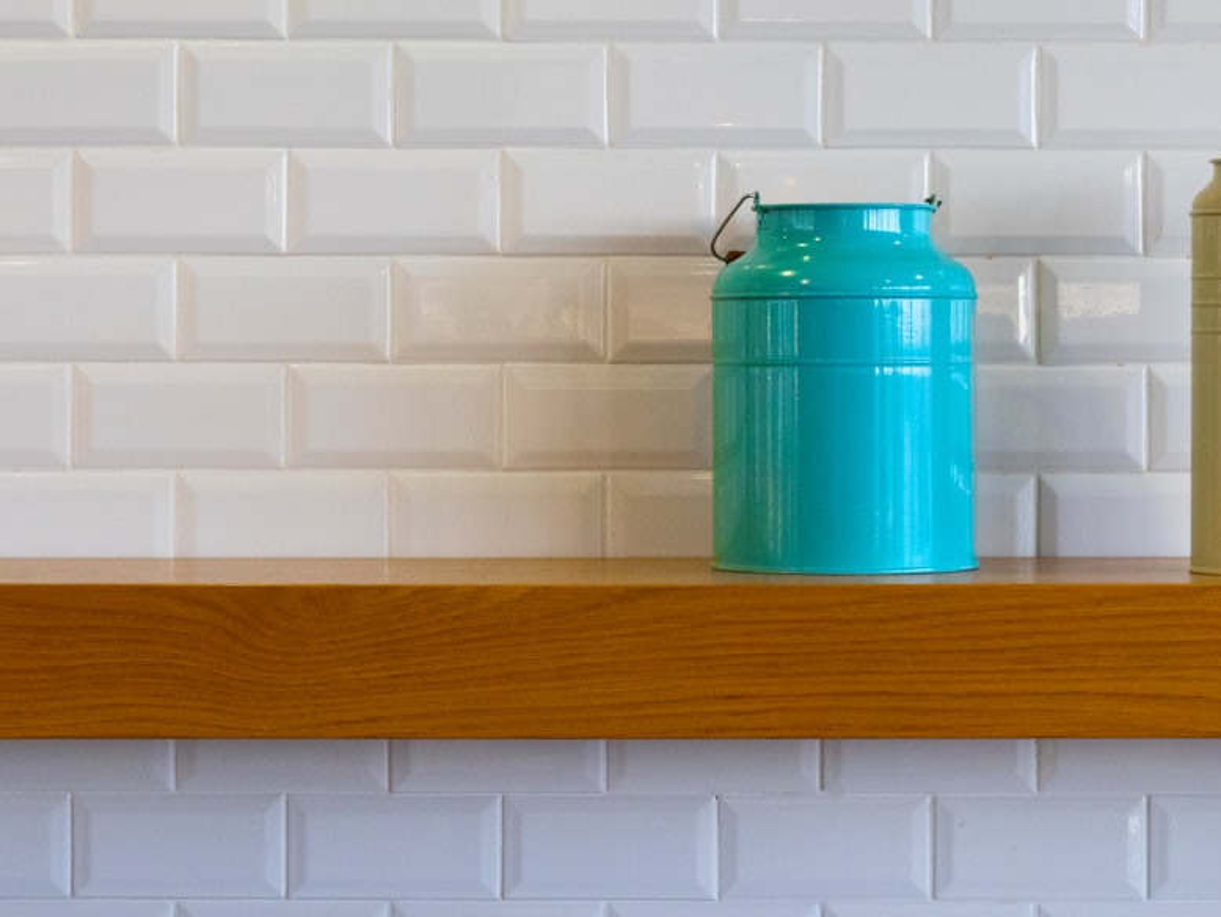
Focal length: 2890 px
Width-wise, the teal metal can located at 841,396 comes in at 0.17 metres.
The vector from the beveled white tile located at 1143,765 to the teal metal can located at 841,396 has a length of 0.40 metres.
